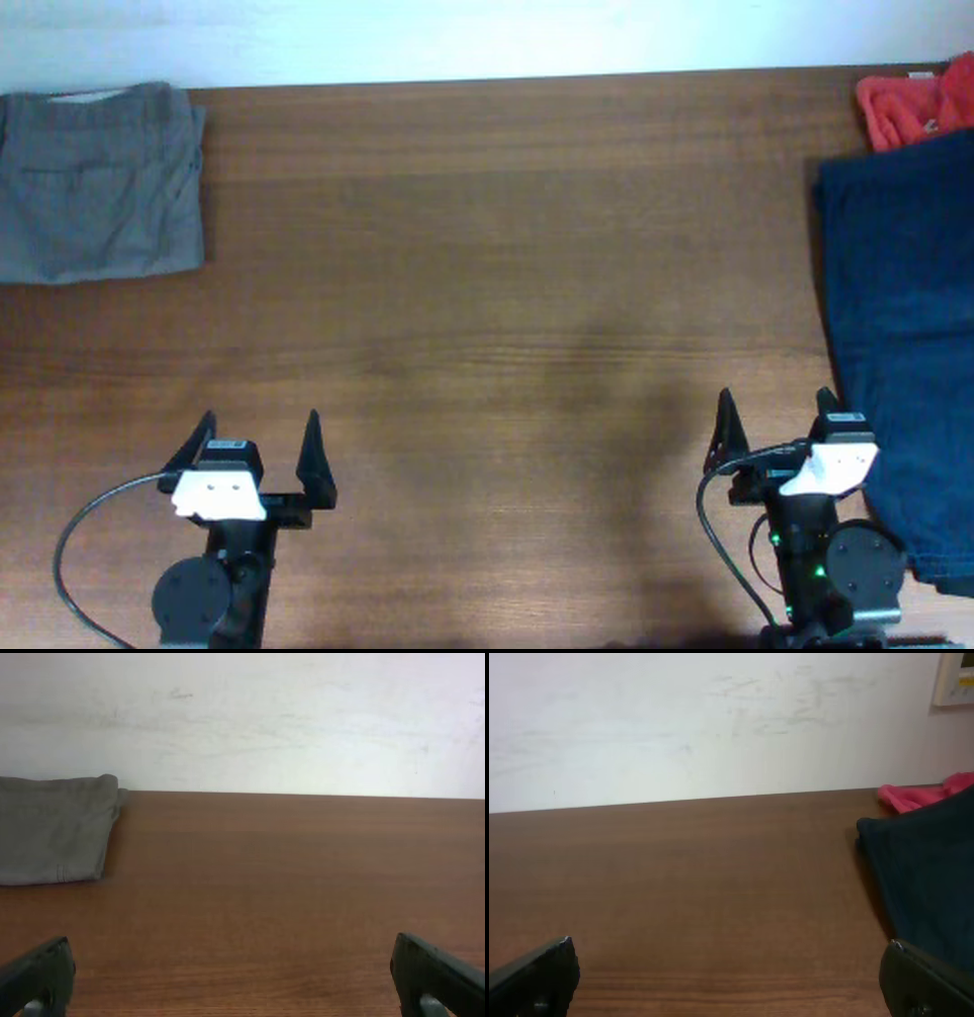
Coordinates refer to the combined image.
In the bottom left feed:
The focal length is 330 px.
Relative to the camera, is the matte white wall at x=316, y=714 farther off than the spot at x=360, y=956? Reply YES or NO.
YES

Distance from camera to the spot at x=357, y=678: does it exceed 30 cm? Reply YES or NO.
YES

